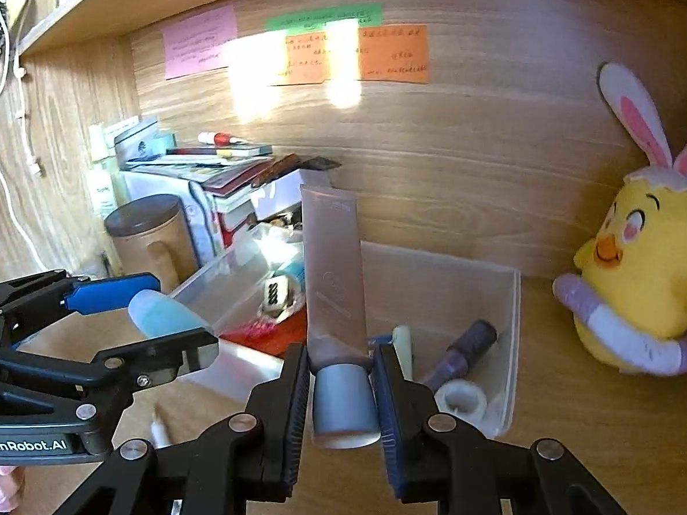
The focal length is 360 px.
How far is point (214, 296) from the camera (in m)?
0.313
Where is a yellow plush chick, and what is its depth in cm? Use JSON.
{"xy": [643, 297], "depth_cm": 19.1}
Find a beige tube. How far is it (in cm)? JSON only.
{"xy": [345, 419], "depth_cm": 10.0}
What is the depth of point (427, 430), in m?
0.075
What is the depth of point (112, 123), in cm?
45.5
